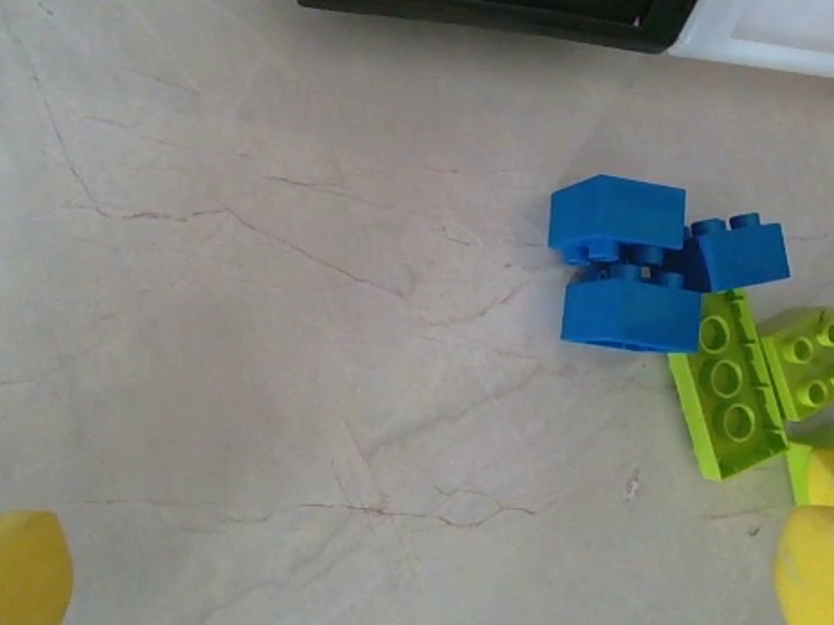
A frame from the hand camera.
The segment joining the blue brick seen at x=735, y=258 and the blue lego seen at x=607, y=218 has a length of 4.8 cm.
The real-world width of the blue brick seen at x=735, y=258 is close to 2.3 cm.
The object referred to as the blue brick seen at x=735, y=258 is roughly 3.9 cm long.
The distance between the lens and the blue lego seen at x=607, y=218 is 21.2 cm.
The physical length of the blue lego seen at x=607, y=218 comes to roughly 4.2 cm.
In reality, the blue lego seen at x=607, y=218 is 2.6 cm wide.
